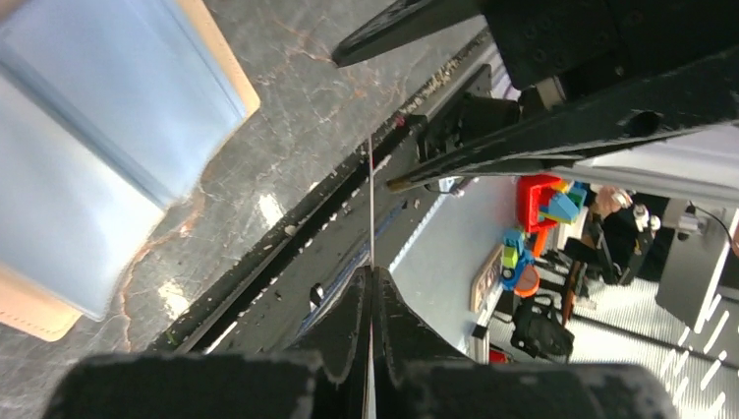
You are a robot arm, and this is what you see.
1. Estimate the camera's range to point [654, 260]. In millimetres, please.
1371 millimetres
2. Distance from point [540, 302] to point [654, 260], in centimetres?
259.1 centimetres
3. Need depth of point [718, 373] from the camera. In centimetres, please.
380.1 centimetres
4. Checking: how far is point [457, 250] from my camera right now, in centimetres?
63.1 centimetres
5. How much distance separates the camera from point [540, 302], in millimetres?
3796 millimetres
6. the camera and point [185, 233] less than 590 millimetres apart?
Yes
